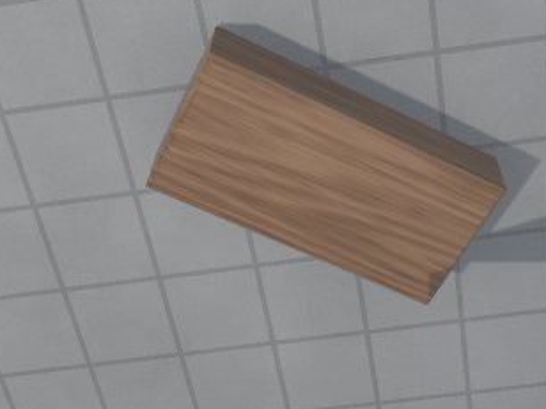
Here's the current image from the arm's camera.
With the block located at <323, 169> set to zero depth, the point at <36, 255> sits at 4 cm.
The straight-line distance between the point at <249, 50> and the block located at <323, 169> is 3 cm.
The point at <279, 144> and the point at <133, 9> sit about 5 cm from each other.
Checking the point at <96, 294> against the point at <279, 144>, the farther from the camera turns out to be the point at <96, 294>.
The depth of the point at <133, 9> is 22 cm.
